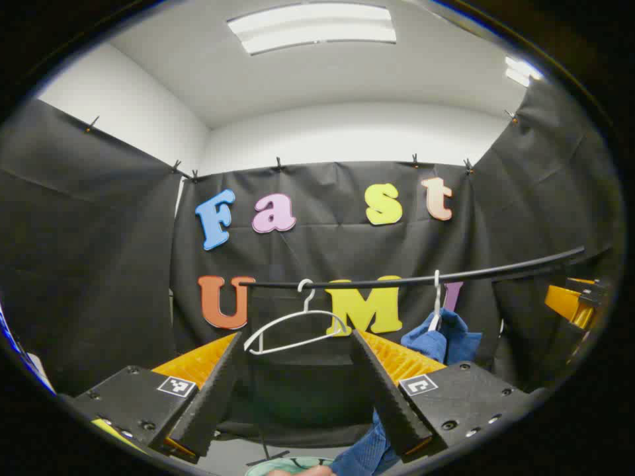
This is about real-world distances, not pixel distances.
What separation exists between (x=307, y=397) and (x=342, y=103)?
2373 mm

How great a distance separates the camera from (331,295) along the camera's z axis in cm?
77.1

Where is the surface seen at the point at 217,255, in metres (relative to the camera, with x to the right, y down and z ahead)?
(-0.419, 0.083, 0.820)

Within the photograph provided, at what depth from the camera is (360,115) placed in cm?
146.1

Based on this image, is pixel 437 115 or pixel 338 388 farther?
pixel 437 115

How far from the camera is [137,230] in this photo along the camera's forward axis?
2.026ft

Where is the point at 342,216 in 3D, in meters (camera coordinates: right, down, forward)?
(0.104, -0.101, 0.872)

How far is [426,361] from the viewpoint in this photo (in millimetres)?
85

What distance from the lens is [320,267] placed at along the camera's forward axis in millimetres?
819

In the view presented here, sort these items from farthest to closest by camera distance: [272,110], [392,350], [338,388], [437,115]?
[272,110], [437,115], [338,388], [392,350]

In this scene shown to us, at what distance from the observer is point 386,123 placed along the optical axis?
1362 mm

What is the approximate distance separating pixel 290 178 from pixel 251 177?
0.612 feet

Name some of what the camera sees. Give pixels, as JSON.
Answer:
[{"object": "hamper", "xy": [285, 461]}]

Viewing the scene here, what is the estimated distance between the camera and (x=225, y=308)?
0.76 metres

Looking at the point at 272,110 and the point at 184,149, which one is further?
the point at 272,110

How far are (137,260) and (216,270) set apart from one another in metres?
0.35

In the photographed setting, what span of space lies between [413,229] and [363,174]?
1.174 ft

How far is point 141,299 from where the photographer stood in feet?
1.87
